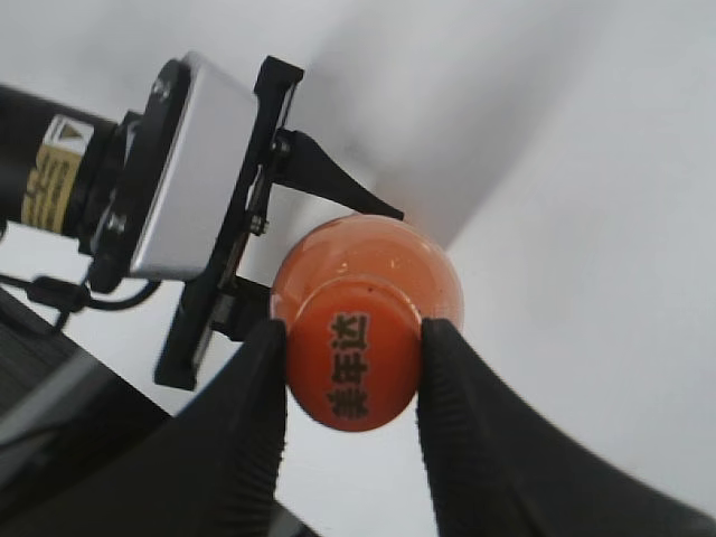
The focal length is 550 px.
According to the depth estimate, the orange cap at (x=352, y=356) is 4.3 in from the camera.
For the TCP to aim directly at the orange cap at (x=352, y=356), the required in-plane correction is 0.0 in to the left and 0.3 in up.
